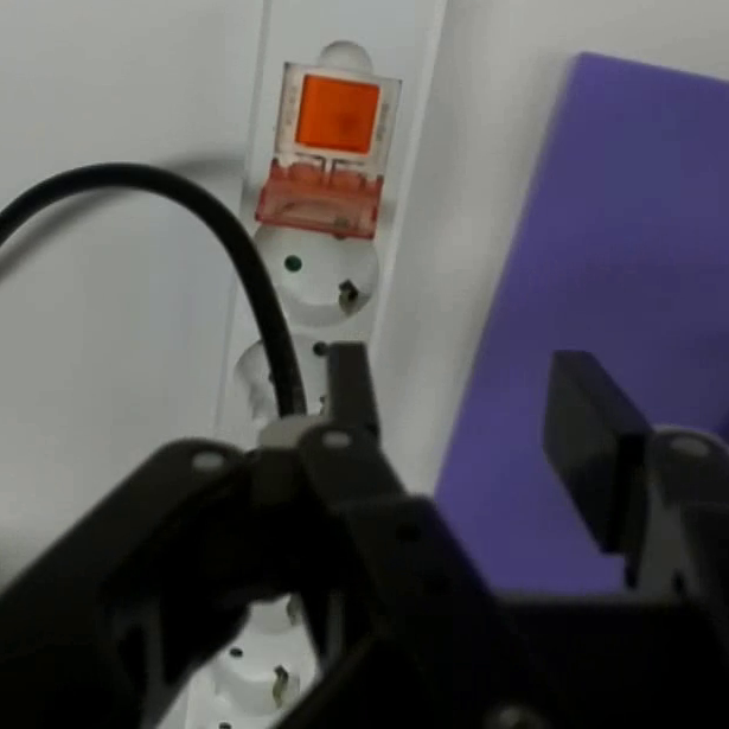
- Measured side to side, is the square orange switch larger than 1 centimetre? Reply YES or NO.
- YES.
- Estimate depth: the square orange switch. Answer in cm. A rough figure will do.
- 24 centimetres.
